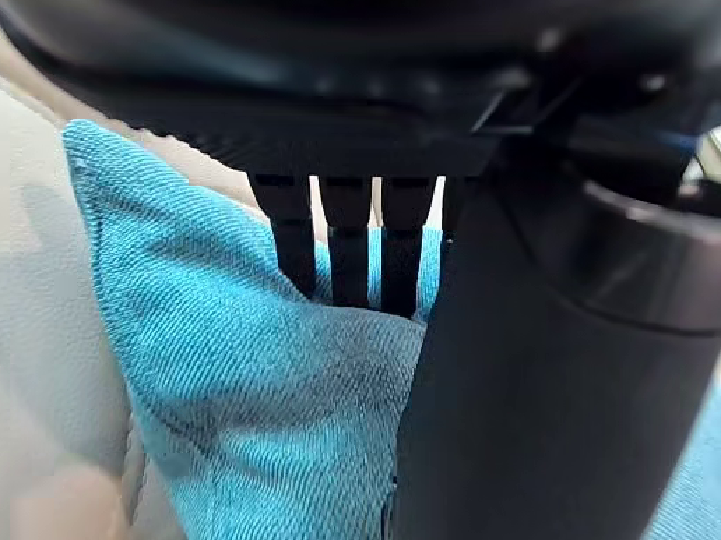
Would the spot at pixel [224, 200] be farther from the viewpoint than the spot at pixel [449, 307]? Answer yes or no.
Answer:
yes
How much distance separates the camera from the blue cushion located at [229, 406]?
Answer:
10.8 cm, roughly.
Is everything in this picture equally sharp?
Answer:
No, the fabric's ribbed texture is fairly clear, but the dark gripper parts nearest the camera look blurry.
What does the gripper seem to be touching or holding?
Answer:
Blue ribbed fabric, like a cushion
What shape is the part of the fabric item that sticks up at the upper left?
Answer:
It comes up to a pointed, roughly triangular corner.
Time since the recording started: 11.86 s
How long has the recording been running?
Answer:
It has been running for 11.86 seconds.
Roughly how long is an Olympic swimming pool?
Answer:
50 metres
